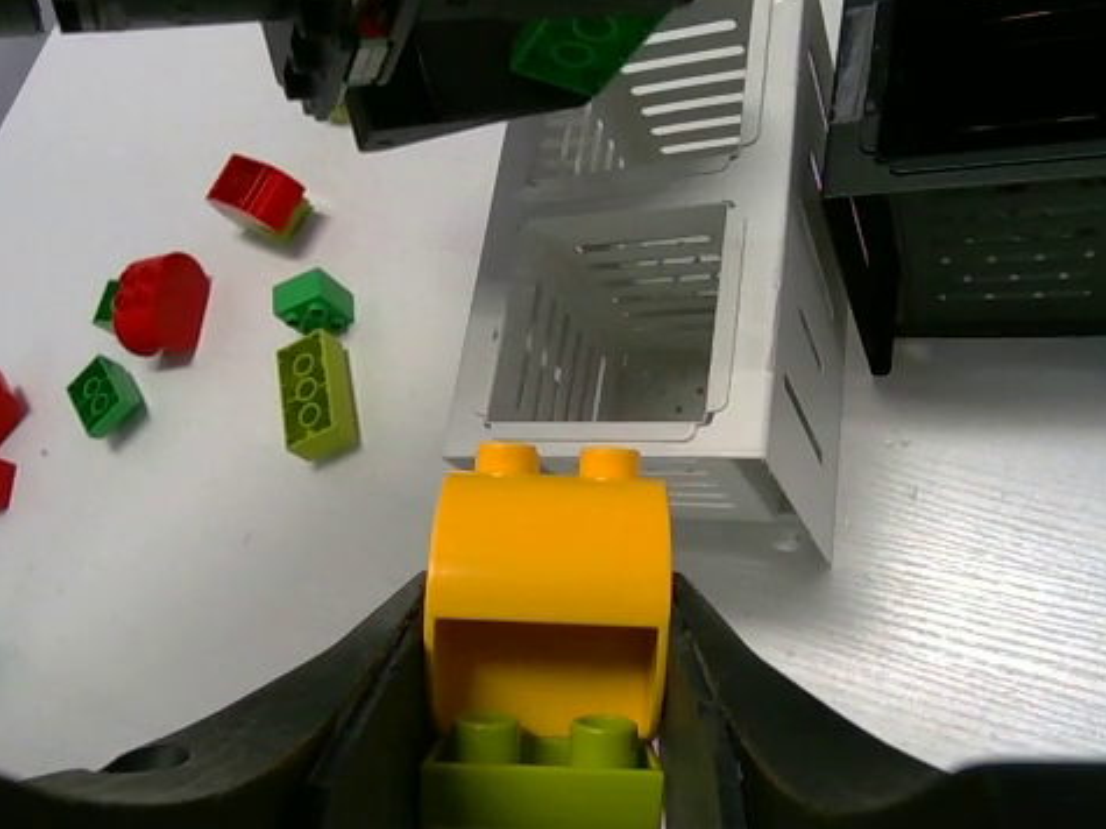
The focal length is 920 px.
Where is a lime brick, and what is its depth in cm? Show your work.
Position in the image: (320, 413)
Edge pixels: (282, 401), (353, 390)
Size in the image = sqrt((353 - 282)**2 + (401 - 390)**2) = 72 px
Real size ~ 3.9 cm
Depth = focal length * real size / size in the image = 920 * 3.9 / 72 = 49.8 cm
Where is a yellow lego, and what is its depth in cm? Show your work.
Position in the image: (553, 569)
Edge pixels: (542, 734), (553, 476)
Size in the image = sqrt((553 - 542)**2 + (734 - 476)**2) = 258 px
Real size ~ 3.6 cm
Depth = focal length * real size / size in the image = 920 * 3.6 / 258 = 12.8 cm
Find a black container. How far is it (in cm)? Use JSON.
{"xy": [1034, 152], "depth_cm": 25.1}
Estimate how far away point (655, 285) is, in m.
0.35
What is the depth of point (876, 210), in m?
0.28
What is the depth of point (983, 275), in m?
0.32
